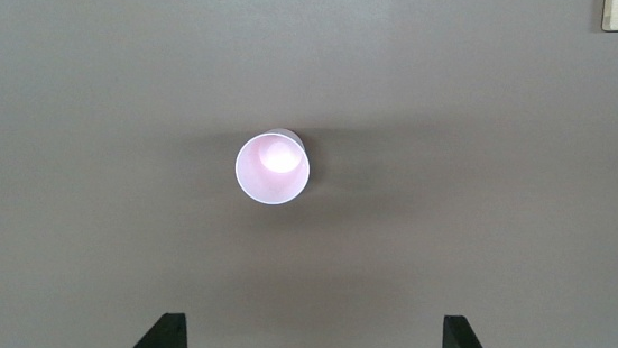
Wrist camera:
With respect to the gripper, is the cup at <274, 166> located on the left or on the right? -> Left.
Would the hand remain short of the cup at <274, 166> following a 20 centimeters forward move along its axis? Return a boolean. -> True
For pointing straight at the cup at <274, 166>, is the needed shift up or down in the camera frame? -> Up.
